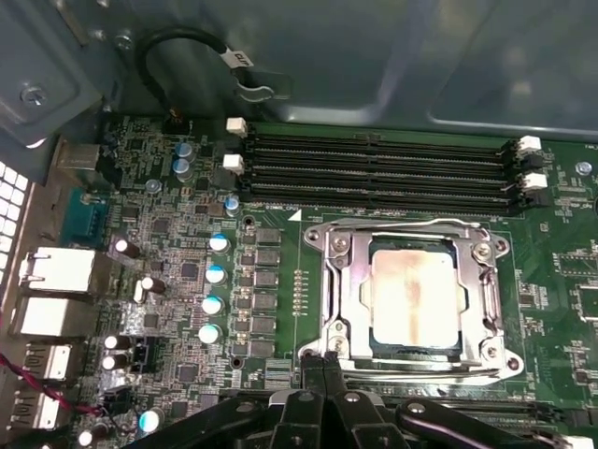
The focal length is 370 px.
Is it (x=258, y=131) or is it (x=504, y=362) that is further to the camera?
(x=258, y=131)

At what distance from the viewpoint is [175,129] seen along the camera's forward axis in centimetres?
19.7

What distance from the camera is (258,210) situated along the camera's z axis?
0.186 m

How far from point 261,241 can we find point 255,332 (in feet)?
0.135

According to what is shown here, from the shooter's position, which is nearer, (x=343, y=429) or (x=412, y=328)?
(x=343, y=429)

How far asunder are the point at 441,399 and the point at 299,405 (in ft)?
0.288

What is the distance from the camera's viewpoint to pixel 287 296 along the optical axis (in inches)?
6.85

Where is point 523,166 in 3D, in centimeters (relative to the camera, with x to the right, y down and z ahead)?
(11.2, -3.1, 18.1)

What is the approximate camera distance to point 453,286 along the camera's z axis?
0.171 m

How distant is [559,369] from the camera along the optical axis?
17.0 centimetres

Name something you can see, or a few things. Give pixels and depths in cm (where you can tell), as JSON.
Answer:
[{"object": "silvery cpu cover", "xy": [341, 280], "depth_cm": 17.3}, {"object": "thin wire lever", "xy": [403, 224]}]

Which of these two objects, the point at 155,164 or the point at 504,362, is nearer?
the point at 504,362

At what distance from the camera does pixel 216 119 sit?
200 millimetres

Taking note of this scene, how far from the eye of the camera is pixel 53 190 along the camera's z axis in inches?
6.22

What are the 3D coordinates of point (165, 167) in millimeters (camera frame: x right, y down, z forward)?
(-67, -31, 190)

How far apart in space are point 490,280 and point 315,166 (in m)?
0.100

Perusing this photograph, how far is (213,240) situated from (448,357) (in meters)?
0.118

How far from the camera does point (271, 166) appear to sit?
19.0 centimetres
